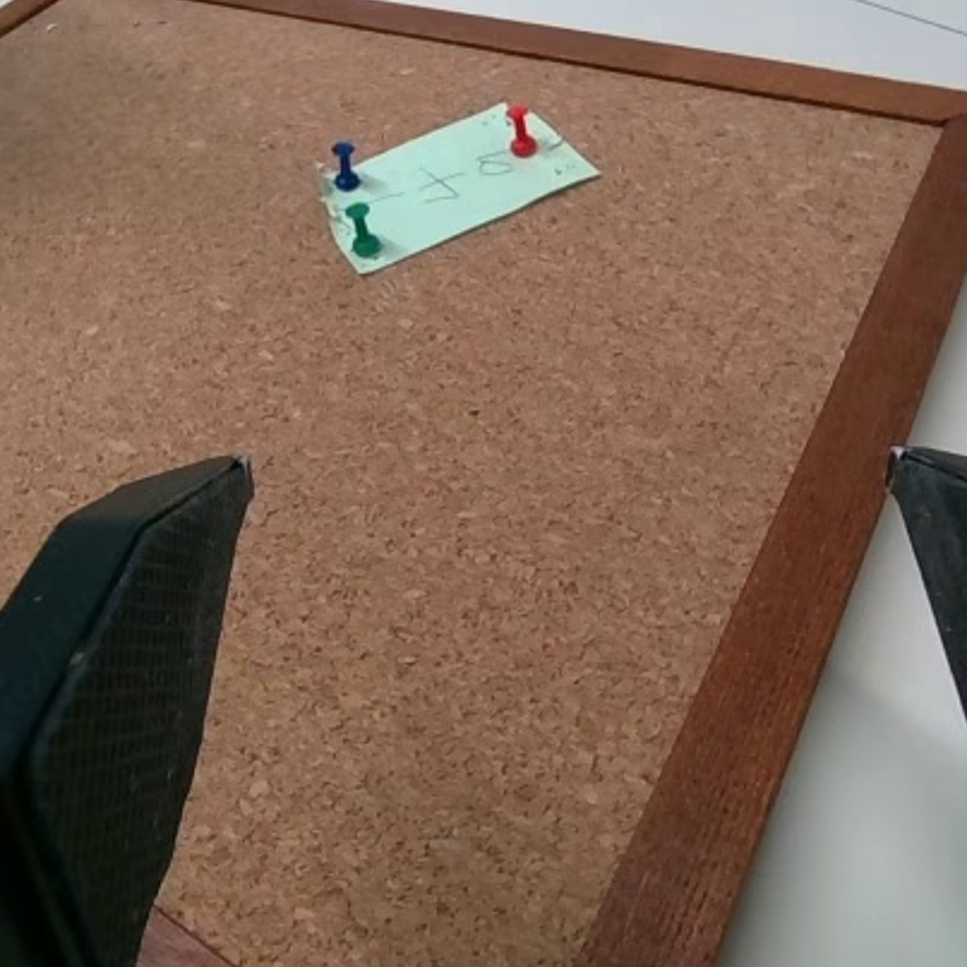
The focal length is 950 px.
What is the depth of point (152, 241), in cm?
27.8
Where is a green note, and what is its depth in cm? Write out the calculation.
Pixel: (454, 181)
Endpoints: (333, 228), (560, 137)
Span in pixels = √((560 − 333)² + (228 − 137)²) = 245 px
Physical span ≈ 7.4 cm
Depth = focal length × physical span ÷ span in pixels = 950 × 7.4 ÷ 245 = 28.7 cm
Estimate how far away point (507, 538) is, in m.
0.192
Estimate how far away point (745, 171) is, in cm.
26.2
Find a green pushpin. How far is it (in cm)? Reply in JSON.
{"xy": [363, 243], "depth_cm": 25.6}
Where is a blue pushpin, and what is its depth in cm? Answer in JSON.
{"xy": [349, 181], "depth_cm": 27.9}
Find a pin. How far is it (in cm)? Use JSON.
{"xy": [524, 145], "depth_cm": 27.8}
